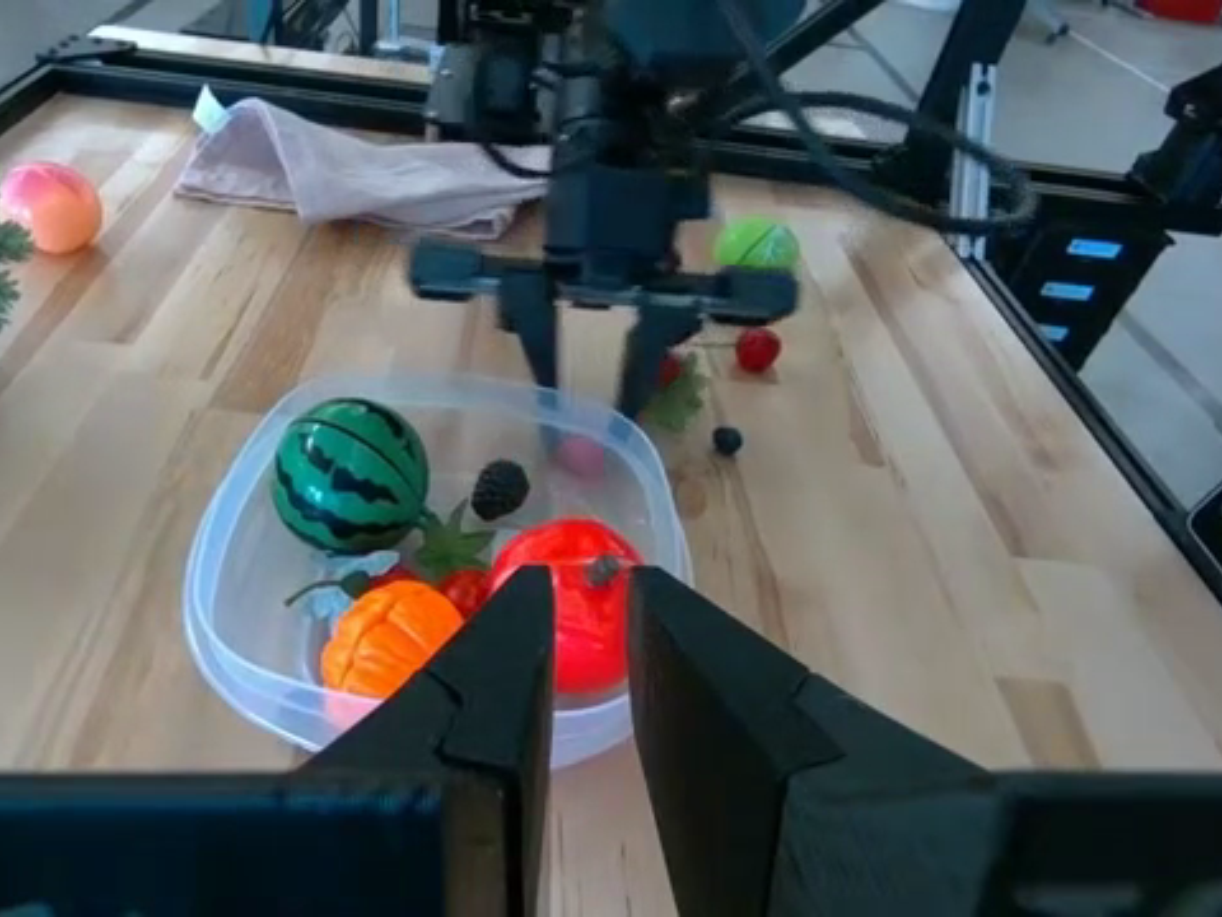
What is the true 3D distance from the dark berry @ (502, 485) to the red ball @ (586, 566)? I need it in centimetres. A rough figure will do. ~9 centimetres
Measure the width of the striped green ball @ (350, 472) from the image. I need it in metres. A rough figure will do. ~0.06 metres
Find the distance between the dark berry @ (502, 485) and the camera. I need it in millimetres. ~350 millimetres
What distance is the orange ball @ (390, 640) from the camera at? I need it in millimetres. ~253 millimetres
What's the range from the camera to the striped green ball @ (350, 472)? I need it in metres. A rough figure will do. ~0.31 metres
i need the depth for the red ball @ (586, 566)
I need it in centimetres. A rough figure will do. ~27 centimetres
